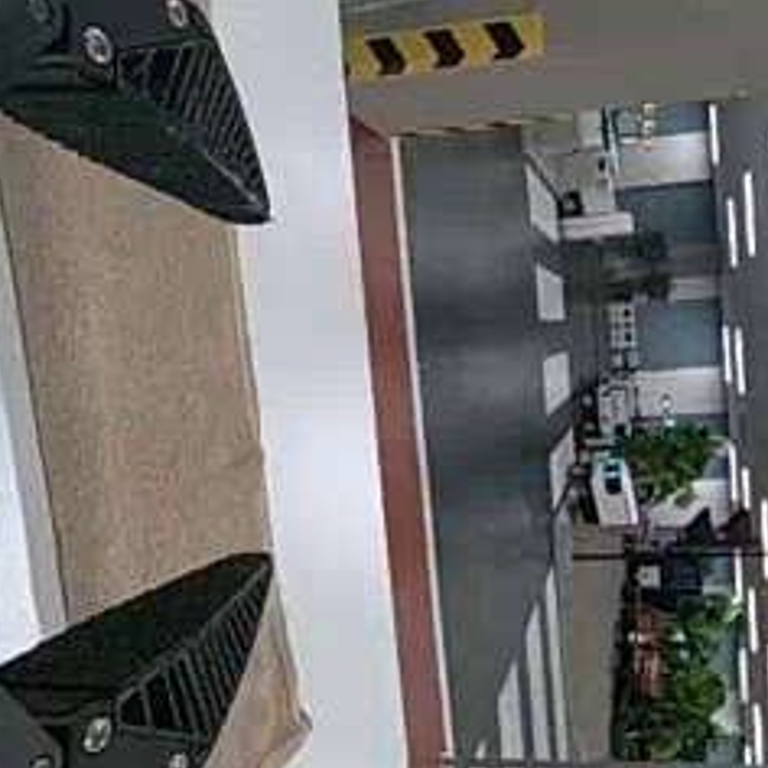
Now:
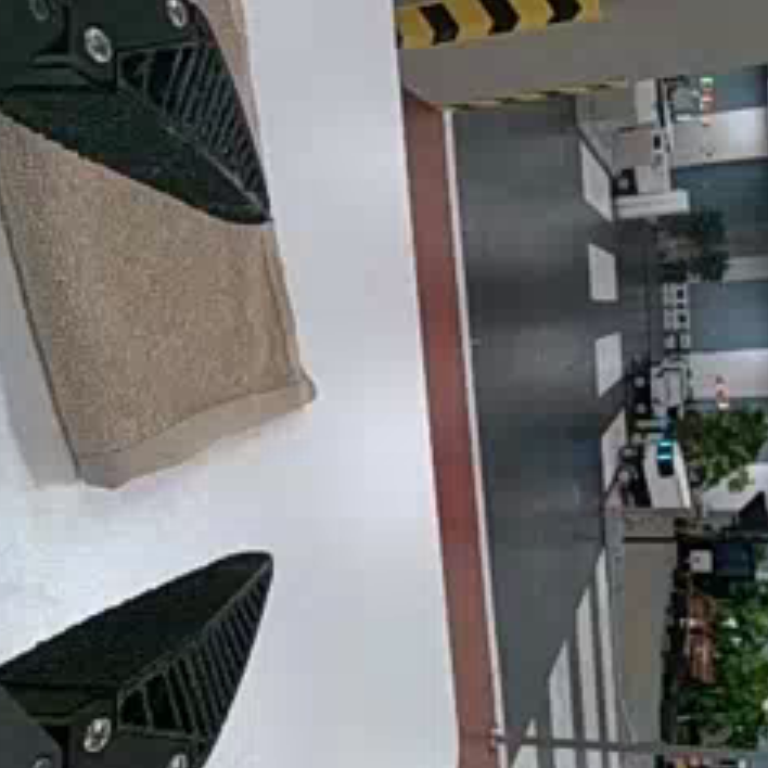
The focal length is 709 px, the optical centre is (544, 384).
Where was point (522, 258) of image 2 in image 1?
[469, 280]
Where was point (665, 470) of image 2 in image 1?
[613, 487]
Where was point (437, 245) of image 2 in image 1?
[385, 269]
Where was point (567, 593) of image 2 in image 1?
[516, 612]
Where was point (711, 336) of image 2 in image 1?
[658, 355]
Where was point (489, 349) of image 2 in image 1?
[437, 371]
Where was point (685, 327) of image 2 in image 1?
[631, 345]
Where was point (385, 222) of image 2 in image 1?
[337, 276]
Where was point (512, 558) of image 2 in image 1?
[461, 578]
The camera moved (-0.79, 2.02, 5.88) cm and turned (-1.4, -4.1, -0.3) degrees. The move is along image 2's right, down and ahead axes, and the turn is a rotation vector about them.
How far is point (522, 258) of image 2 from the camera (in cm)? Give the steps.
Match in image 1: (469, 280)
Lens distortion: small
Corrected for the turn = (469, 280) rotated by (1.4, 4.1, 0.3) degrees = (520, 263)
Disparity in y = 263 - 258 = 5 px, too small to triangulate
Depth ≈ 437.2 cm
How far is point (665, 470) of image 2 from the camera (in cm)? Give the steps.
Match in image 1: (613, 487)
Lens distortion: small
Corrected for the turn = (613, 487) rotated by (1.4, 4.1, 0.3) degrees = (664, 471)
Disparity in x = 664 - 665 = -1 px, too small to triangulate
Depth ≈ 739.5 cm
